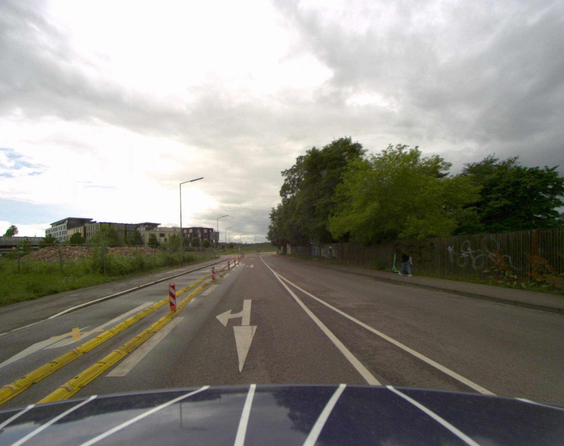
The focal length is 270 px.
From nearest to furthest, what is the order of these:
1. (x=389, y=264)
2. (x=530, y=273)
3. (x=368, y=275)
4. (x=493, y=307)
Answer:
(x=493, y=307) → (x=530, y=273) → (x=368, y=275) → (x=389, y=264)

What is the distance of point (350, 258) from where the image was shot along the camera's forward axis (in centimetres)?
2398

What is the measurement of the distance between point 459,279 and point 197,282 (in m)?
12.6

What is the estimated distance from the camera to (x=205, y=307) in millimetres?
7519

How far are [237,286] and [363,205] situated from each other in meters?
10.1

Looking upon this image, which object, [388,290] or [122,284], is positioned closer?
[388,290]

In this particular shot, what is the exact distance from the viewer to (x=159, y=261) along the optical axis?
69.2 feet

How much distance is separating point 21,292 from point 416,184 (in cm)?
2047

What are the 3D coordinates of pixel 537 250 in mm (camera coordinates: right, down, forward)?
(8631, 1007, 10057)

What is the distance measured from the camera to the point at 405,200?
1799cm

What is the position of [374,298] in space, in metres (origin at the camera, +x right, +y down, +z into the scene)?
(3.09, 2.60, 9.22)

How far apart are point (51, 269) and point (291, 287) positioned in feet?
47.2

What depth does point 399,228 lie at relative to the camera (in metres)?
17.0

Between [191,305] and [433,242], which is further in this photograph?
[433,242]

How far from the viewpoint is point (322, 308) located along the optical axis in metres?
7.44

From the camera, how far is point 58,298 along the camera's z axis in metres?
8.42

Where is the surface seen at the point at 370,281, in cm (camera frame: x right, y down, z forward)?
(457, 316, 1436)

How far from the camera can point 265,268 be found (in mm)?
23666

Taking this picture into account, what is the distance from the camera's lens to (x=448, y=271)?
1368 centimetres

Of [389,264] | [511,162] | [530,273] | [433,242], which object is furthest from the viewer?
[511,162]

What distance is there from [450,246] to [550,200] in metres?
51.6

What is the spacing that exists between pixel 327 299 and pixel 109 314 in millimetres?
6654
